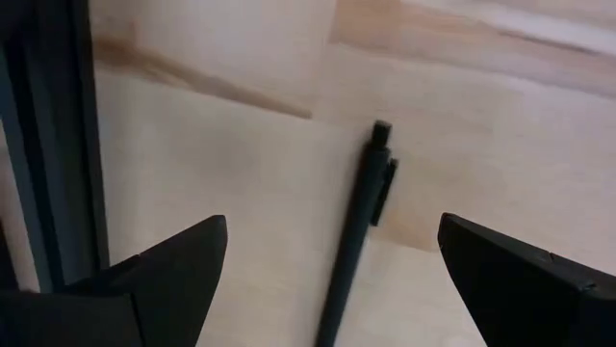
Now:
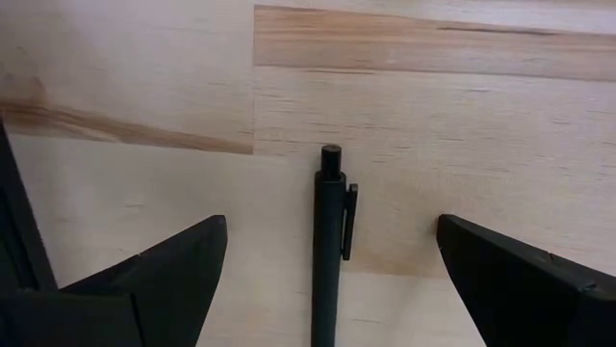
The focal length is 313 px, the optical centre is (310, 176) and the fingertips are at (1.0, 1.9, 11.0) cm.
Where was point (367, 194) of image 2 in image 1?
[405, 168]
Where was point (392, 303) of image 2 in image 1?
[407, 274]
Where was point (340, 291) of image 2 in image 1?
[361, 256]
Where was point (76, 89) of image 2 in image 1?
[164, 36]
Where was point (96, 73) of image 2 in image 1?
[185, 26]
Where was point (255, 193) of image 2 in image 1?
[305, 154]
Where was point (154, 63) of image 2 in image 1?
[239, 26]
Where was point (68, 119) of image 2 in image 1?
[152, 62]
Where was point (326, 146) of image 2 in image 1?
[379, 122]
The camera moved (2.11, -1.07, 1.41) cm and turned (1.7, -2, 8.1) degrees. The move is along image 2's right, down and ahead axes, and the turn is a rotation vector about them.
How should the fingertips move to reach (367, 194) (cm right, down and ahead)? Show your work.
Match in image 1: (405, 168)
Lens distortion: small
Without the rotation = (405, 168) rotated by (-1.7, 2, -8.1) degrees = (415, 163)
Disparity in x = 415 - 367 = 48 px
Pixels from centre = 415 - 310 = 105 px
Depth = (focal length × move right - pixels from centre × move ahead) / disparity = (313 × 2.11 - 105 × 1.41) / 48 = (660.43 - 148.05) / 48 = 512.38 / 48 = 10.7 cm
Right of the camera = (x - centre x) × depth / focal length = (367 - 310) × 10.7 / 313 = 1.9 cm
Down from the camera = (y - centre y) × depth / focal length = (194 - 176) × 10.7 / 313 = 0.6 cm
Offset = (right, down, depth) - fingertips = (1.9, 0.6, 10.7) - (1.0, 1.9, 11.0) = (0.9, -1.3, -0.3) cm
Would the fingertips close on that exact spot? maybe
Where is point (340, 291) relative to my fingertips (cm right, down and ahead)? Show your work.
Match in image 1: (361, 256)
Lens distortion: small
Without the rotation = (361, 256) rotated by (-1.7, 2, -8.1) degrees = (384, 258)
Disparity in x = 384 - 340 = 44 px
Pixels from centre = 384 - 310 = 74 px
Depth = (focal length × move right - pixels from centre × move ahead) / disparity = (313 × 2.11 - 74 × 1.41) / 44 = (660.43 - 104.34) / 44 = 556.09 / 44 = 12.6 cm
Right of the camera = (x - centre x) × depth / focal length = (340 - 310) × 12.6 / 313 = 1.2 cm
Down from the camera = (y - centre y) × depth / focal length = (291 - 176) × 12.6 / 313 = 4.6 cm
Offset = (right, down, depth) - fingertips = (1.2, 4.6, 12.6) - (1.0, 1.9, 11.0) = (0.2, 2.7, 1.6) cm
Would the fingertips close on that exact spot? no
